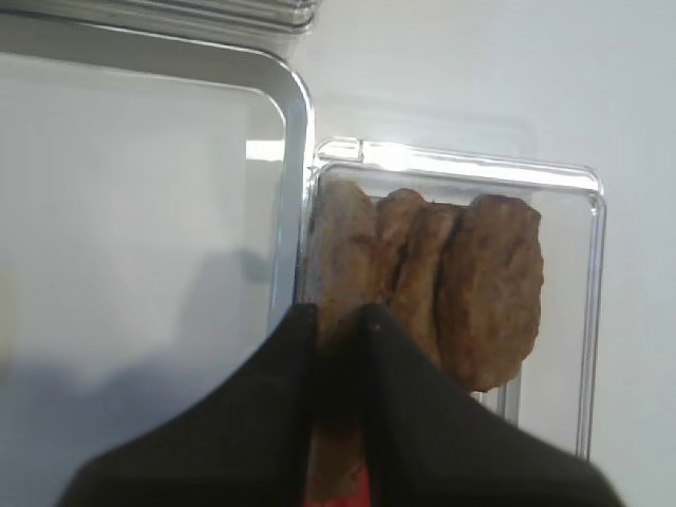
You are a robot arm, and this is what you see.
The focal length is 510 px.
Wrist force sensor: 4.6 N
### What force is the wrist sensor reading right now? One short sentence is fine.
The wrist force sensor reads 4.6 N.

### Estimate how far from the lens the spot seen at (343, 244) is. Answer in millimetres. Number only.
124

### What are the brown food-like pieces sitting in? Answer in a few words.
A clear plastic container

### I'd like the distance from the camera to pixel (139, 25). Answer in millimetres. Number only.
210

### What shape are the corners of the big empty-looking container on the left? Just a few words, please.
Rounded

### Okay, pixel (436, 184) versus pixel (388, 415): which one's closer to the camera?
pixel (388, 415)

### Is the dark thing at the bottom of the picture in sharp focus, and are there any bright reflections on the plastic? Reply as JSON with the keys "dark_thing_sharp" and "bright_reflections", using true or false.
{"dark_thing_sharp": false, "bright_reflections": true}

